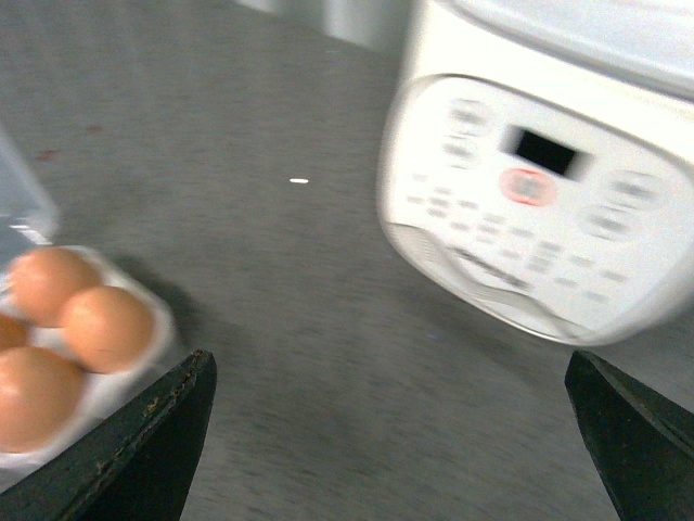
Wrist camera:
What's the z-distance of the white kitchen appliance from the camera?
1: 0.187m 2: 0.089m
1: 0.187m
In the end effector frame, what up/down move lines me up with the white kitchen appliance?
0.005m up
The white kitchen appliance, left or right of the fingertips, and how much?
1: 0.073m left 2: 0.073m right
2: 0.073m right
